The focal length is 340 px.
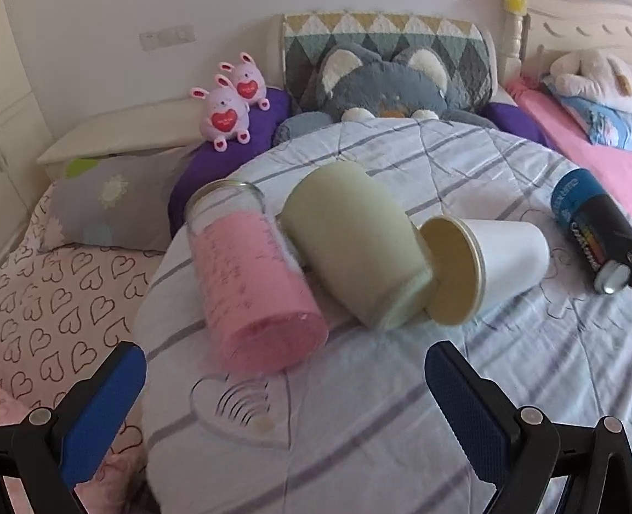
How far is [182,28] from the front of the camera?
40.38 inches

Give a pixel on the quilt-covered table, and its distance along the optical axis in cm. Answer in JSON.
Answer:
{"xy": [400, 434], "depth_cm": 17.6}

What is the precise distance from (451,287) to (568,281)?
0.15 m

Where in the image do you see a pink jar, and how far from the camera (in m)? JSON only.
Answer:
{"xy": [251, 286], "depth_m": 0.179}

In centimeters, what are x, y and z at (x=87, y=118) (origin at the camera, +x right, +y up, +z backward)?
(-115.9, 71.7, -134.3)

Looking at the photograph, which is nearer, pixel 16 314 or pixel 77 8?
pixel 16 314

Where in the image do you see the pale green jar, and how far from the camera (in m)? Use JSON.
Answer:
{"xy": [357, 247], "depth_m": 0.202}

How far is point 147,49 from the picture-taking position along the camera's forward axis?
109.1cm

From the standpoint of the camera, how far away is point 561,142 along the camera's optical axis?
71.8cm

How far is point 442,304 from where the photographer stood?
0.21 metres

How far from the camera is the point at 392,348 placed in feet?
0.71

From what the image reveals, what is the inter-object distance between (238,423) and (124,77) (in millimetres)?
1577

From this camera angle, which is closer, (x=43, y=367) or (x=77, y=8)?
(x=43, y=367)

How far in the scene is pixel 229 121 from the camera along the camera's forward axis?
26.78 inches

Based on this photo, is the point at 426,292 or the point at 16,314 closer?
the point at 426,292

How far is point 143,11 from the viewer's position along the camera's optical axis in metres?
0.96

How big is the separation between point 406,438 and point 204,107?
0.73 m

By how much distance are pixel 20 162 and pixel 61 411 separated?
195.9cm

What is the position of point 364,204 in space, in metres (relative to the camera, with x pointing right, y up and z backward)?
(0.031, 0.033, -0.214)

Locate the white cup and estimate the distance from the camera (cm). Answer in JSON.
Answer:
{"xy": [488, 264], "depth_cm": 18.3}

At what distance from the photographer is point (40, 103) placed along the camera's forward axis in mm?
1264
